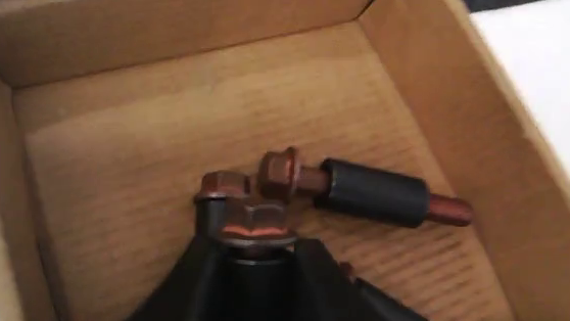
At its longest, the copper-coloured hex-head bolt at x=222, y=184 measures roughly 0.015 m.
